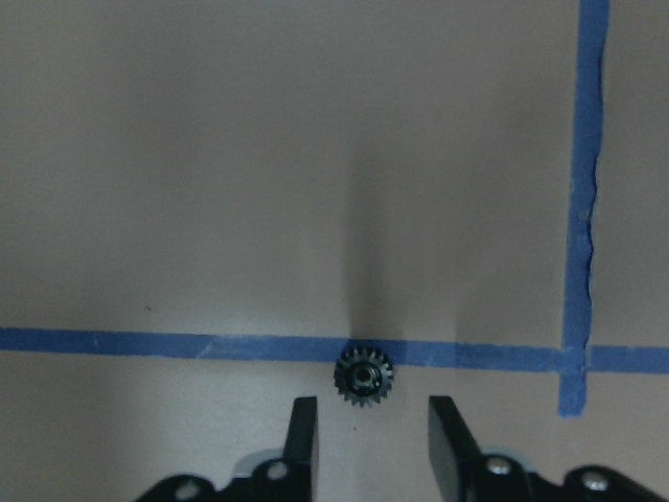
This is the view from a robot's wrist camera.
Find the true width of the small black bearing gear.
approx. 2.2 cm
What distance separates the small black bearing gear from the camera?
approx. 18.4 cm
